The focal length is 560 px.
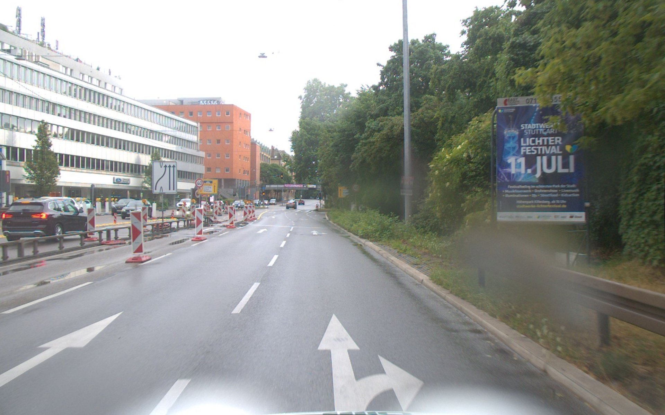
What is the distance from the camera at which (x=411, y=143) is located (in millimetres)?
29631

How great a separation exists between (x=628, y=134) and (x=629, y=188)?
1112 mm

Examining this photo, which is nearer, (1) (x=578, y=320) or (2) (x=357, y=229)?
(1) (x=578, y=320)

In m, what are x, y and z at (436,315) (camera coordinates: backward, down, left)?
(-7.78, 1.48, -1.37)

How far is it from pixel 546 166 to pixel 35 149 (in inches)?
2658

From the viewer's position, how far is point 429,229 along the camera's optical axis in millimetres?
23982

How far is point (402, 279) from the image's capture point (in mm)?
11576

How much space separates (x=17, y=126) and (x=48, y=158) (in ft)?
18.7

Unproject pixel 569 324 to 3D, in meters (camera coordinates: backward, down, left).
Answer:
(-6.15, 1.27, -2.55)

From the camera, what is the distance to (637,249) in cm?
1103

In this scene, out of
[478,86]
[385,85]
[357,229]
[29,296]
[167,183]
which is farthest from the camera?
[385,85]

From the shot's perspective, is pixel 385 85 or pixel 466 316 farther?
pixel 385 85

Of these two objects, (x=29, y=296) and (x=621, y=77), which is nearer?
(x=621, y=77)

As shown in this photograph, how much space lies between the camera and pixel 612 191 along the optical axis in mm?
14677

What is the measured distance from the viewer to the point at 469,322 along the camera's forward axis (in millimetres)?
7314

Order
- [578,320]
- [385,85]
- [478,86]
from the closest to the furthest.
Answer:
[578,320] → [478,86] → [385,85]

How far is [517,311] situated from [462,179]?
1085 centimetres

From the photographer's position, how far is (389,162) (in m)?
32.6

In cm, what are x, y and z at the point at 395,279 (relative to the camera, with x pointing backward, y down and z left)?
(-1151, 149, -118)

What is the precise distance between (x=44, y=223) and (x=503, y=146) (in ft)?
55.2

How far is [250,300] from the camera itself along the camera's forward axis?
8812 mm

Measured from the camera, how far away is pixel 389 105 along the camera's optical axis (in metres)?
36.9

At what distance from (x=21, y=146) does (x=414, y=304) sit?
232 feet
